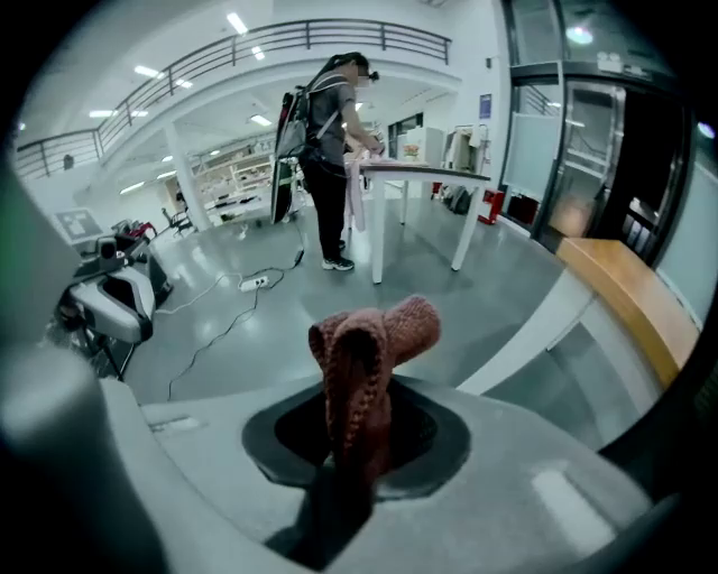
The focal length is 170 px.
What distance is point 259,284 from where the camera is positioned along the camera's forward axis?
4.067 feet

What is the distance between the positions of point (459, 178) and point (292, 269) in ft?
4.54

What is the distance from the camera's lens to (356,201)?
39.66 inches

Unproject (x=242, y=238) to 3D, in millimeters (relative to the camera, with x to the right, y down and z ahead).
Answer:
(-1647, -726, 2048)

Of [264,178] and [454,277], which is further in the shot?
[264,178]

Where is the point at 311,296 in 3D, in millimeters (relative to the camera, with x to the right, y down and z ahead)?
(-343, 45, 1149)

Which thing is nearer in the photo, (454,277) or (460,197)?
(454,277)

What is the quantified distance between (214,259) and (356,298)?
1.86 metres

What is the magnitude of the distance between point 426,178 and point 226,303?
1592 mm

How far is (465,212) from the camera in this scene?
97.98 inches

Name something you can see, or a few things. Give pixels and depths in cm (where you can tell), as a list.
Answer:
- wooden-topped desk (623, 297)
- white table (421, 173): 74.4 cm
- red cloth (365, 352)
- glossy grey floor (471, 297): 107.6 cm
- backpack (294, 137)
- railed gallery (282, 38)

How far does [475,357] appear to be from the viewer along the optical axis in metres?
0.76

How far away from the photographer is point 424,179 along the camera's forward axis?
77.9 cm

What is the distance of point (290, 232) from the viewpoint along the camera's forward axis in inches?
80.04

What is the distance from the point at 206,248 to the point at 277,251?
4.560ft

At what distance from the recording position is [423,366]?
759 mm

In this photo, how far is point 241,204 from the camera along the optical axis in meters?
2.64

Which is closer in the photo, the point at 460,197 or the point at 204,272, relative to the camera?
the point at 204,272
